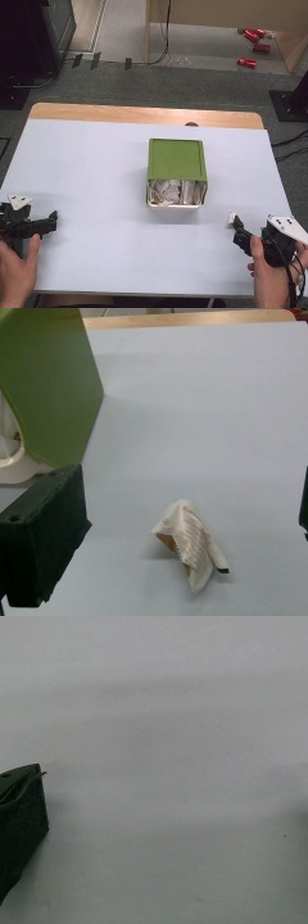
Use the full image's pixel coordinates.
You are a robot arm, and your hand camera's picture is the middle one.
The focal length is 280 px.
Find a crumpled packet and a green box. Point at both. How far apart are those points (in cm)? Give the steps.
Crumpled packet: at (190, 543), depth ≈ 17.2 cm
Green box: at (43, 379), depth ≈ 18.7 cm
Gap in the image plane ≈ 14.5 cm
Depth gap = 18.7 - 17.2 = 1.5 cm
Distance = √(gap in the image plane² + depth gap²) = √(14.5² + 1.5²) = 14.6 cm
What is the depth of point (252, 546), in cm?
18.9
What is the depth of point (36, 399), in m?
0.18
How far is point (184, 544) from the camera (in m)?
0.17
